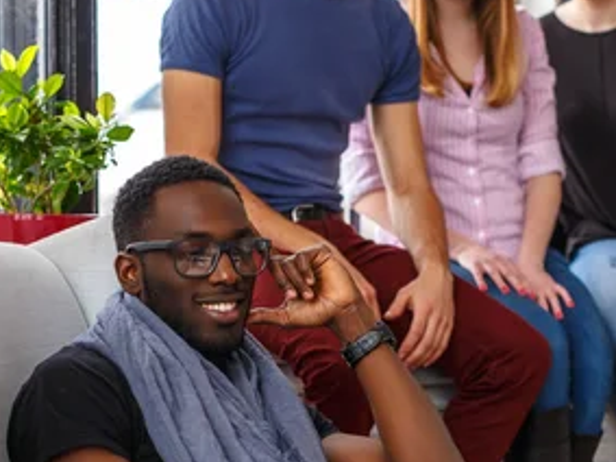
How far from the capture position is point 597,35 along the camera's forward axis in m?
3.08

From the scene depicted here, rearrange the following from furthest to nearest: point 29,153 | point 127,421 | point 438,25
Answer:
point 438,25 → point 29,153 → point 127,421

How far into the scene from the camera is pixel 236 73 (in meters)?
2.38

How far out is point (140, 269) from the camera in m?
1.73

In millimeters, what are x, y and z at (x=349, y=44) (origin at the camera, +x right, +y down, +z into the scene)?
(64, -287, 2449)

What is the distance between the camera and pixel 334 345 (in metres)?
2.26

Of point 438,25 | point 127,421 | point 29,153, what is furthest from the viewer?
point 438,25

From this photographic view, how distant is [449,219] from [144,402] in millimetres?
1249

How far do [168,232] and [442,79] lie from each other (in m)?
1.16

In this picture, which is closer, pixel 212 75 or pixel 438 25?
pixel 212 75

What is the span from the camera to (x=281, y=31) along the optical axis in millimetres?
2395

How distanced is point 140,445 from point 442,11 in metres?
1.39

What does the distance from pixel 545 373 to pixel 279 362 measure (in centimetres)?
42

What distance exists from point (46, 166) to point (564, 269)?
0.99 m

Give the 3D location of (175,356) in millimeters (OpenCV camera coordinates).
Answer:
(-139, 132, 1678)

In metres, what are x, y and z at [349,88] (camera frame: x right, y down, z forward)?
(0.06, -0.22, 2.46)

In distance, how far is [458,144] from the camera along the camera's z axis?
2.77 metres

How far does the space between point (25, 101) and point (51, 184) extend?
123 millimetres

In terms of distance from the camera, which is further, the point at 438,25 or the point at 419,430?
the point at 438,25

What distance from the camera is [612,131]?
304 centimetres

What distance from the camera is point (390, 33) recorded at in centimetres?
254

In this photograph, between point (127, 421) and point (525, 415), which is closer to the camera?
point (127, 421)

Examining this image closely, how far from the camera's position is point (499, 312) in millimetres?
2437
